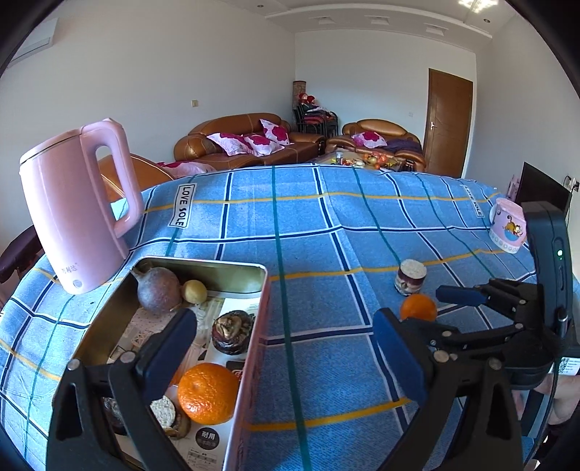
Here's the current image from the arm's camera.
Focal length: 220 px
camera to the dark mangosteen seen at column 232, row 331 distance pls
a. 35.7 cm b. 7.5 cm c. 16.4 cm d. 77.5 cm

c. 16.4 cm

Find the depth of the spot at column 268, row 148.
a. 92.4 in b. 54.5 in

a. 92.4 in

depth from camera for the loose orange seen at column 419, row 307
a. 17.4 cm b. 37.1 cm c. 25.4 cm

a. 17.4 cm

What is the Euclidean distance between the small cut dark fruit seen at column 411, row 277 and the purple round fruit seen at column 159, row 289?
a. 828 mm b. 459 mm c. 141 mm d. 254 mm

d. 254 mm

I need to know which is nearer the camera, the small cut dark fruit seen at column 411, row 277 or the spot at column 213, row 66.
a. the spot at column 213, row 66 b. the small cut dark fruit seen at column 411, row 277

b. the small cut dark fruit seen at column 411, row 277

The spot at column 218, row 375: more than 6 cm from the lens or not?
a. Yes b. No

a. Yes

